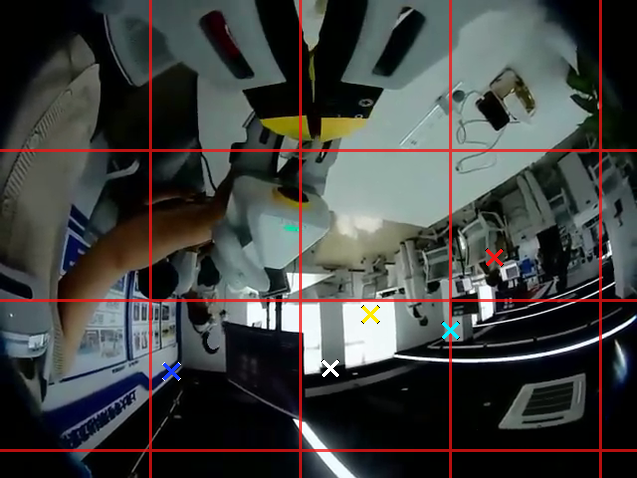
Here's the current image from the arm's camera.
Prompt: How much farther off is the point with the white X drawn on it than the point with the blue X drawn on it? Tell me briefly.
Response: Close to 179 cm.

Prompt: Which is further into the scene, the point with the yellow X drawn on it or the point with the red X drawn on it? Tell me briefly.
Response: That would be the point with the yellow X drawn on it.

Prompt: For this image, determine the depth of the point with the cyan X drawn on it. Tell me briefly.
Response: Approximately 526 cm.

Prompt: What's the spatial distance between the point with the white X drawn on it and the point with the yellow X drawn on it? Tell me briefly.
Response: Roughly 179 cm.

